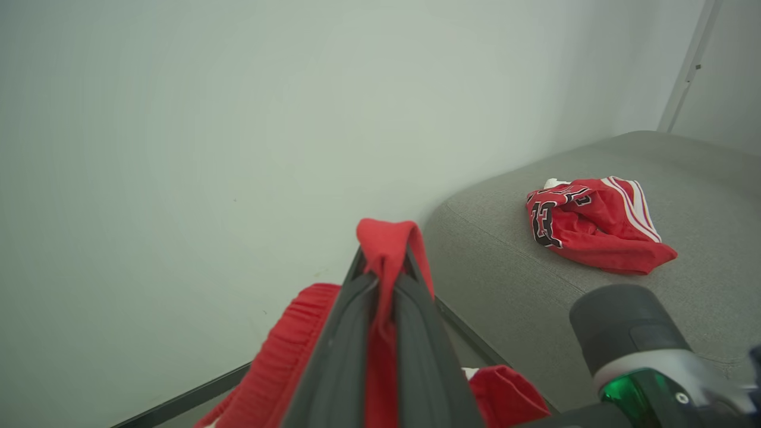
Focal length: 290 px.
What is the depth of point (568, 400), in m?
0.432
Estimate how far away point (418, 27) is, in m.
0.476
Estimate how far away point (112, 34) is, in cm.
29.3
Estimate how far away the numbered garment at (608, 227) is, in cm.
44.2
